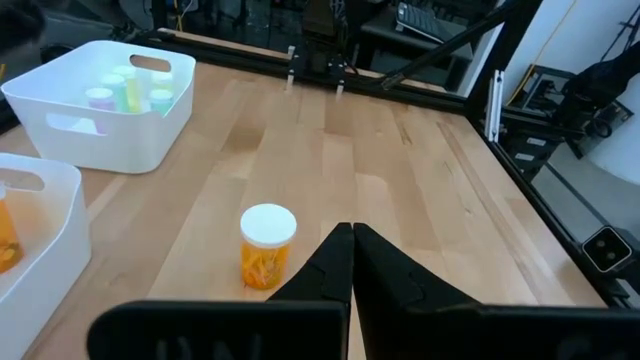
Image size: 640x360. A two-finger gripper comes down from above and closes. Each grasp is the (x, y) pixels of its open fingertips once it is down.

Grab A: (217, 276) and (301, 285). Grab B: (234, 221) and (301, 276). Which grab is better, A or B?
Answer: B

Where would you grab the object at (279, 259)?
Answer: [[227, 242], [302, 251]]

